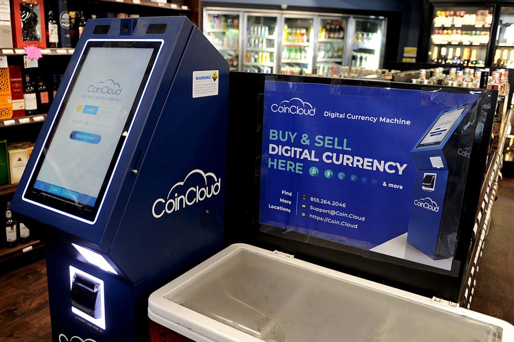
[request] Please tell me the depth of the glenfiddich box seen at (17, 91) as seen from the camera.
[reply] 4.09 metres
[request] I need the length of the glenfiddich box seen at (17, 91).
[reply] 0.30 metres
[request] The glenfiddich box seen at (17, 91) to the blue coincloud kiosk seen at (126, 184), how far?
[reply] 2.24 metres
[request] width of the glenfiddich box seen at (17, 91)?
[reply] 0.08 metres
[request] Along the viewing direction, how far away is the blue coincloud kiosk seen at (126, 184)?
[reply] 2.12 metres
